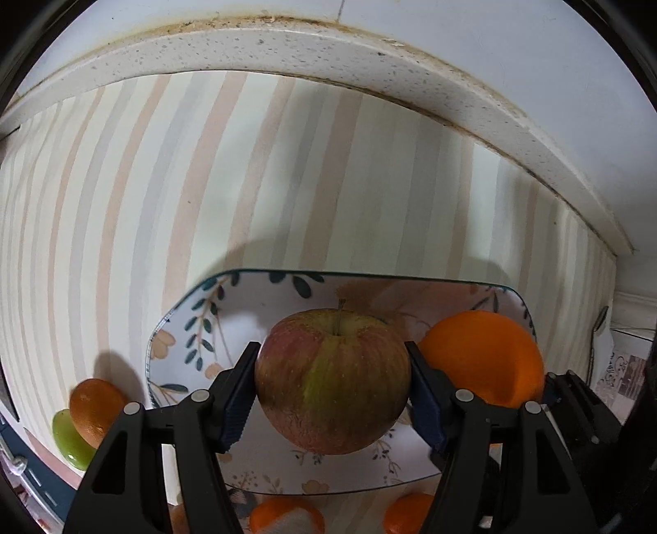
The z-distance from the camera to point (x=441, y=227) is 15.5 cm.
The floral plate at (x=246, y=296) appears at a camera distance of 12.0 cm.
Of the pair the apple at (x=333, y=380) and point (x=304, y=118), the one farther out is point (x=304, y=118).
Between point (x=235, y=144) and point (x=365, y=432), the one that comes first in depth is point (x=365, y=432).
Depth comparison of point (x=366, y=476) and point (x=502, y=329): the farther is point (x=366, y=476).
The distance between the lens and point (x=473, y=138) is 15.4 cm.
